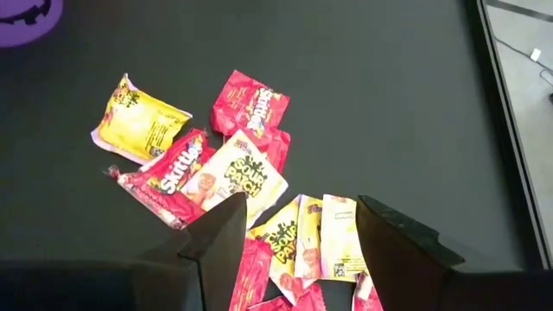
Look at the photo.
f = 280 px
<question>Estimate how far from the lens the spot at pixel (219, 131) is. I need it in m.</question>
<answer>0.290 m</answer>
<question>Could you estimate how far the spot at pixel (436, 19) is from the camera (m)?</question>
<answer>0.444 m</answer>
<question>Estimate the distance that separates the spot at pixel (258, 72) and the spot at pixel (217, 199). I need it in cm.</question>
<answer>16.1 cm</answer>
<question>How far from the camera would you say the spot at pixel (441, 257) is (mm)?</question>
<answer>60 mm</answer>
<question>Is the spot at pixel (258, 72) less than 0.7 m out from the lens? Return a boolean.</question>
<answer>true</answer>
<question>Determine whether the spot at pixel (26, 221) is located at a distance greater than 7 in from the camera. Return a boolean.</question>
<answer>true</answer>
